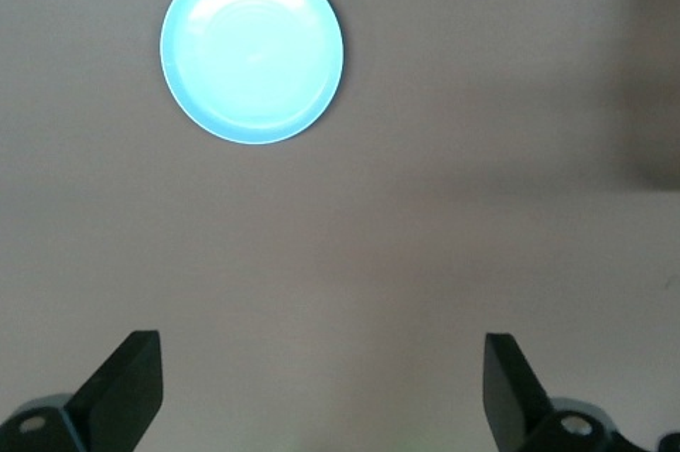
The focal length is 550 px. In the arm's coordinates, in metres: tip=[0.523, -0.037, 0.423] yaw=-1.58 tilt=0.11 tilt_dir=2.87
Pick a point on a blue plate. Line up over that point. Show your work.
Blue plate: at (249, 37)
Going straight down, the gripper lands at: (358, 138)
Offset right in the picture ≈ -0.108 m
Offset up in the picture ≈ 0.107 m
Picture right, in the arm's axes = (cos(yaw), sin(yaw)) = (cos(-1.58), sin(-1.58)) = (-0.009, -1.000)
Picture up, in the arm's axes = (-sin(yaw), cos(yaw)) = (1.000, -0.009)
Move = offset right × picture right + offset up × picture up = -0.108 × (-0.009, -1.000) + 0.107 × (1.000, -0.009) = (0.108, 0.107) m
Target = tip + move = (0.523, -0.037) + (0.108, 0.107) = (0.631, 0.070) m
Length of the move = √(0.108² + 0.107²) = 0.152 m
Lined up already (within 0.02 m)? 0.152 ≥ 0.02, so no
